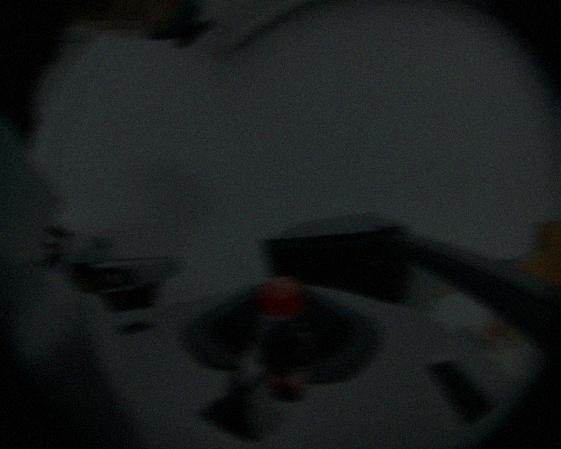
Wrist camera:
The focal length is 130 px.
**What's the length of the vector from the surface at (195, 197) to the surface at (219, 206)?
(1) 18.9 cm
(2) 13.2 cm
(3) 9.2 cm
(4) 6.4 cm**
2

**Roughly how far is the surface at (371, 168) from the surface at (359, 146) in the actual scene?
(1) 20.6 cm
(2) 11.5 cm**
2

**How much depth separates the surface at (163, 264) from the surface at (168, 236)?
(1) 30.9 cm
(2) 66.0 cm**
1

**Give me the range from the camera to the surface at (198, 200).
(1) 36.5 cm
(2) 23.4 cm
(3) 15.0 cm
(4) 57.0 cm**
4

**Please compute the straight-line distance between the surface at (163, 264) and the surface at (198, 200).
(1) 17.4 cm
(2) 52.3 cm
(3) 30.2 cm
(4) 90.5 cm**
2

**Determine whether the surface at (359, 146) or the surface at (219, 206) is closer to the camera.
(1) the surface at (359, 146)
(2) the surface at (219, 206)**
1

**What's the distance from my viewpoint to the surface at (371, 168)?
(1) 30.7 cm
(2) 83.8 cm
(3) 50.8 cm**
3

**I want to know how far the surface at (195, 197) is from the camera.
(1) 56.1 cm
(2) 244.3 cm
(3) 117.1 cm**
1

